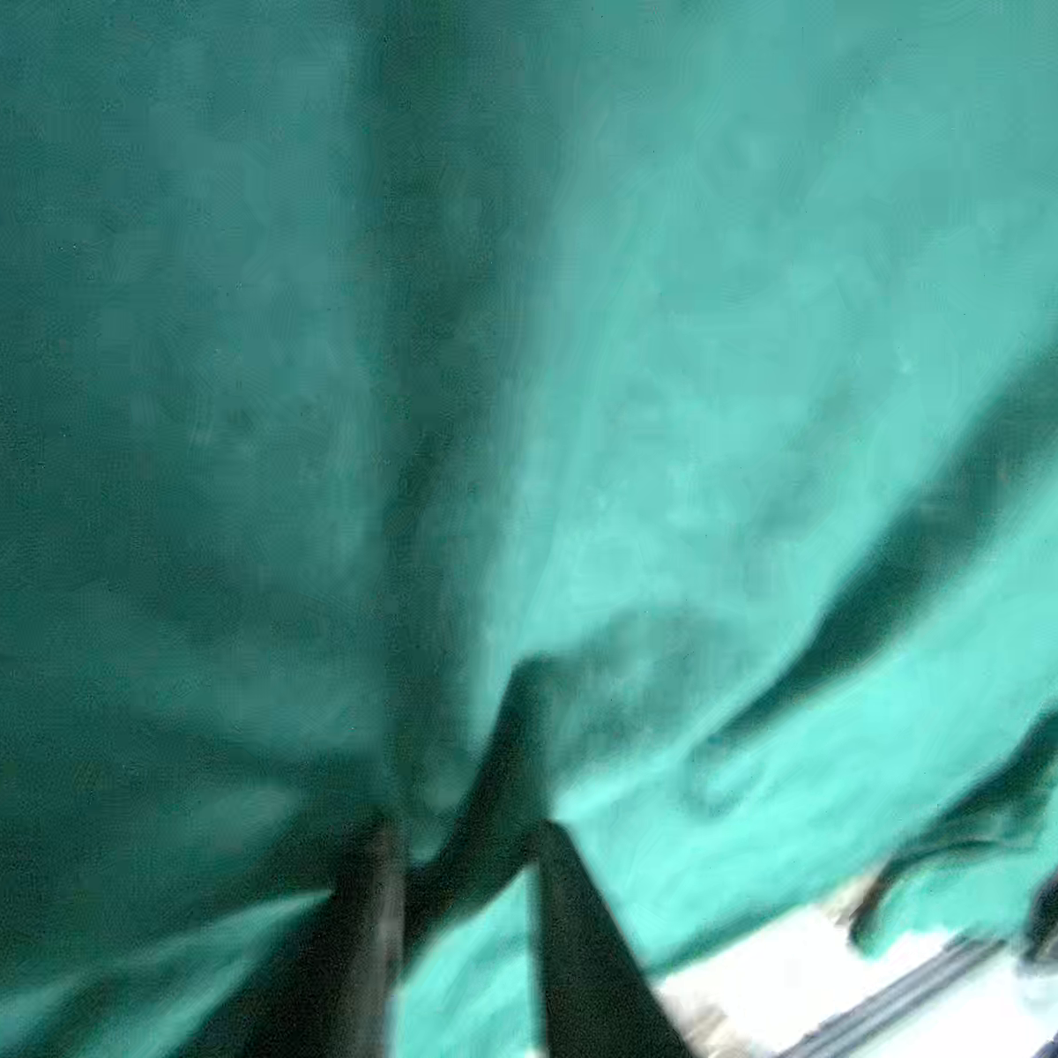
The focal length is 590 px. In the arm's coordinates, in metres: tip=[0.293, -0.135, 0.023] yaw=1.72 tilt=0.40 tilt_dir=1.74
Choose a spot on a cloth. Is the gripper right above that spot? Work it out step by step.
Cloth: at (865, 413)
Spot straight below the gripper: (432, 799)
Error right in the image ≈ 0.067 m
Error up in the image ≈ 0.061 m
Image right, in the arm's axes = (cos(yaw), sin(yaw)) = (cos(1.72), sin(1.72)) = (-0.149, 0.989)
Image up, in the arm's axes = (-sin(yaw), cos(yaw)) = (-0.989, -0.149)
Move = error right × image right + error up × image up = 0.067 × (-0.149, 0.989) + 0.061 × (-0.989, -0.149) = (-0.070, 0.057) m
New position = tip + move = (0.293, -0.135) + (-0.070, 0.057) = (0.223, -0.078) m
Distance to move = √((-0.070)² + 0.057²) = 0.090 m
Lined up (within 0.02 m)? 0.090 ≥ 0.02, so no
